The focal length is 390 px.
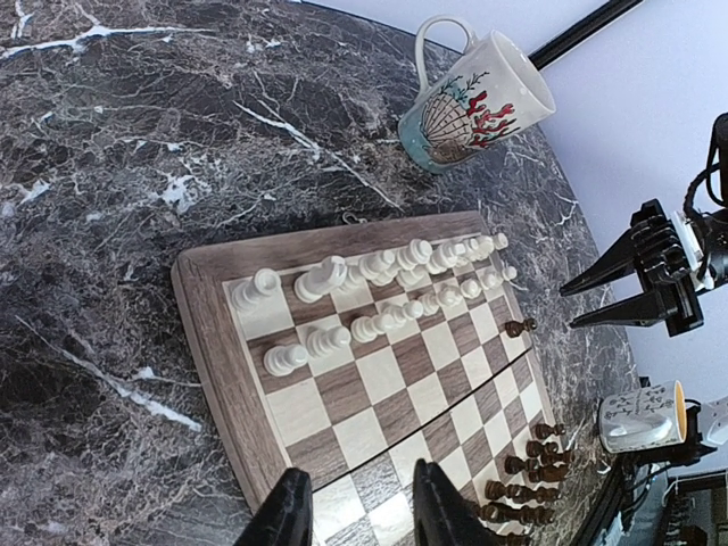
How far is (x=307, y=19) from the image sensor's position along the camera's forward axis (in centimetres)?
36.4

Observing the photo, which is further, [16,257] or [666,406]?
[666,406]

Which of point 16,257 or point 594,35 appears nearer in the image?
point 16,257

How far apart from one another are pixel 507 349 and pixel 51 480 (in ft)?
1.123

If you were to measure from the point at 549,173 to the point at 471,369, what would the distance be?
1.593 feet

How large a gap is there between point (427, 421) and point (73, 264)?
0.236 metres

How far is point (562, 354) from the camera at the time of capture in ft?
1.427

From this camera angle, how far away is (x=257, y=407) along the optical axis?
0.609 feet

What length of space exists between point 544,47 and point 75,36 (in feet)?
2.726

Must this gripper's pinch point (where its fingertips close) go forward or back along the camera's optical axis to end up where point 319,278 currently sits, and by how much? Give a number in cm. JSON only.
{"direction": "forward", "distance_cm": 11.2}

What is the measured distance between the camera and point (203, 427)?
0.619 ft

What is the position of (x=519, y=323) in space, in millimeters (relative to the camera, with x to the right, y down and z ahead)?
(150, 45, 333)

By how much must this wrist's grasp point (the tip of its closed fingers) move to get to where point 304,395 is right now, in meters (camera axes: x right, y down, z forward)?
(-0.029, 0.011, 0.110)

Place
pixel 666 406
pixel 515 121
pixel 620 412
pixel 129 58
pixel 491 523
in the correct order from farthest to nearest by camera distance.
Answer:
pixel 620 412 > pixel 666 406 > pixel 515 121 > pixel 491 523 > pixel 129 58

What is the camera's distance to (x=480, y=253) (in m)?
0.297

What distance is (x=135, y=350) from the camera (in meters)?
0.182

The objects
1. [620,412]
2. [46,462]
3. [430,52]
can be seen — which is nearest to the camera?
[46,462]

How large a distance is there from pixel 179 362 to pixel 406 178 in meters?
0.260

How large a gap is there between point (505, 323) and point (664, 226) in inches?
7.14

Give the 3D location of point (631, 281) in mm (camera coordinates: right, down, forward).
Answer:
(536, 13, 624)

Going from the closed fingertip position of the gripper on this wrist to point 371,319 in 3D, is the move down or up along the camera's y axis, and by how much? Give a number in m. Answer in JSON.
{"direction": "up", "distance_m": 0.027}

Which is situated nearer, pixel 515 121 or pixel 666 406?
pixel 515 121

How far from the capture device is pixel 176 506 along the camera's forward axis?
0.539 feet

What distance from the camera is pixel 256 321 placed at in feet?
0.662

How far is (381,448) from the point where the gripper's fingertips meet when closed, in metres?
0.136

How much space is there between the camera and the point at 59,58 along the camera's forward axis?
193 millimetres

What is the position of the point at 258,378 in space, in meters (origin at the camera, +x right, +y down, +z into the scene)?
(-0.049, 0.053, 0.192)
